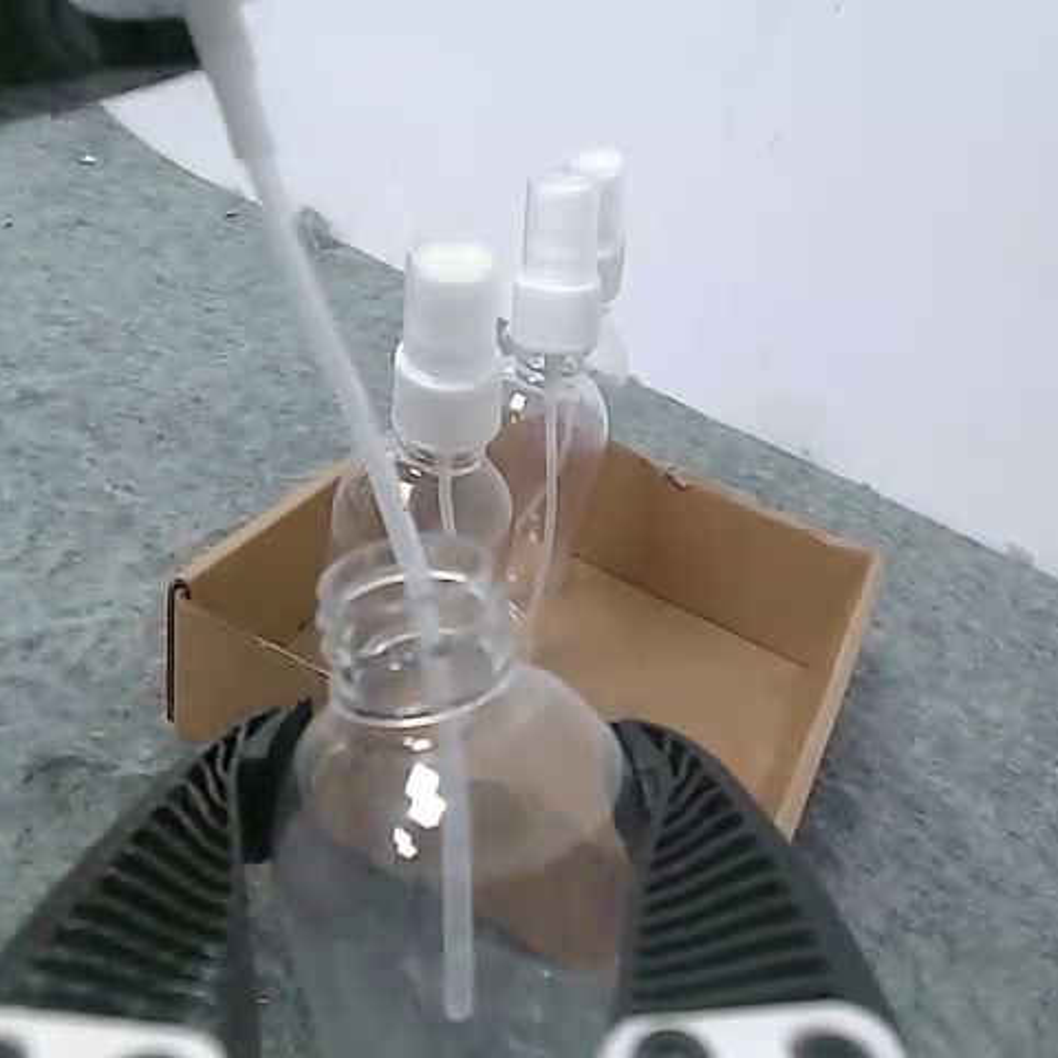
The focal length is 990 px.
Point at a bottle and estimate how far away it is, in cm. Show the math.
Pixel: (554, 803)
Edges: (278, 796), (638, 796)
Size in the image = 638 − 278 = 360 px
True size ≈ 4.2 cm
Depth = focal length × true size ÷ size in the image = 990 × 4.2 ÷ 360 = 11.6 cm
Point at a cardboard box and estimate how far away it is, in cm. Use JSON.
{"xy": [710, 618], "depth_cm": 33.4}
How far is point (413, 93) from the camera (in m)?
0.511
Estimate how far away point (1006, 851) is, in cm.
27.6
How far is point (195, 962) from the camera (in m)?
0.087
